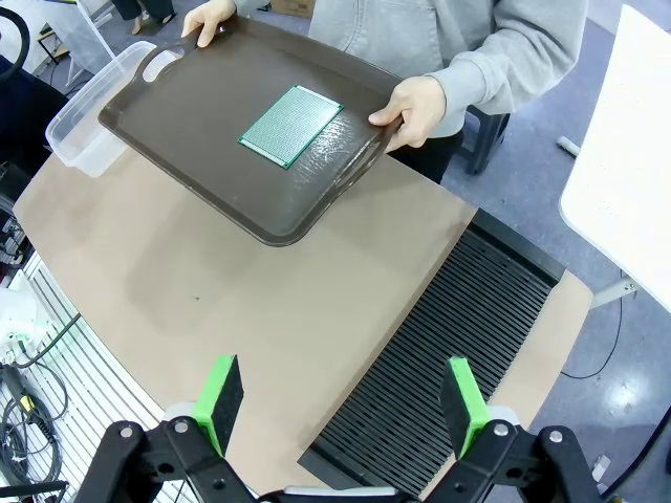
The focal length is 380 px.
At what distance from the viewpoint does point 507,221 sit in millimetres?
1551

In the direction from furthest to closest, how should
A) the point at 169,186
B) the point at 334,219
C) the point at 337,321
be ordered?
the point at 169,186 > the point at 334,219 > the point at 337,321

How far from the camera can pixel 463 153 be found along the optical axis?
161.0cm

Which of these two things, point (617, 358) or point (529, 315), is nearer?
point (529, 315)

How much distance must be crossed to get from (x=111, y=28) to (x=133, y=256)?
2820 millimetres

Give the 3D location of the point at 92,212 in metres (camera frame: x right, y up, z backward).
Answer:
(-0.518, 0.100, -0.687)

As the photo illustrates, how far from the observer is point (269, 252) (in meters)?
0.63

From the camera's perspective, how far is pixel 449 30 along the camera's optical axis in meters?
0.48

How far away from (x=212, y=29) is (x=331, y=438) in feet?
2.19

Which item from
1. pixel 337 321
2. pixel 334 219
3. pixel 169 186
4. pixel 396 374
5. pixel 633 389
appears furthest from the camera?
pixel 633 389

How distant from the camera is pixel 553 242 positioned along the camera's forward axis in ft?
4.94

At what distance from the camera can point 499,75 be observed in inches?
17.43

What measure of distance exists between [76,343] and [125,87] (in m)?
0.60

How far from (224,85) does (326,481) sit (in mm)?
587

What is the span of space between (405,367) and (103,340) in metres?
0.54

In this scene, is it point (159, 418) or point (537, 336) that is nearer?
point (537, 336)

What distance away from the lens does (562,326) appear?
559mm

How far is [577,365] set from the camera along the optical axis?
131.6 centimetres

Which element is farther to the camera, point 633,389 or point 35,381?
point 633,389

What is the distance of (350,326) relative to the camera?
58.4 cm

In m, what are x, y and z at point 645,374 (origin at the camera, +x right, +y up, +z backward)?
(1.417, -0.530, -1.259)

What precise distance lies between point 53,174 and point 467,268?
0.94 m

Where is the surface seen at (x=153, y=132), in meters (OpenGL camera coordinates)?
(-0.260, 0.180, -0.476)
